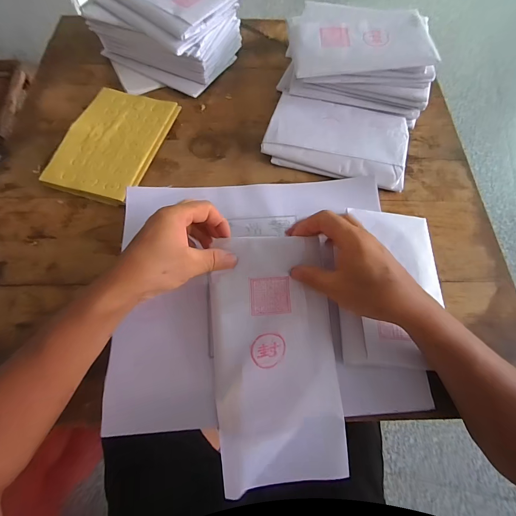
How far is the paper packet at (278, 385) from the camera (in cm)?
31.2
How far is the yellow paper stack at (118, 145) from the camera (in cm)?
44.4
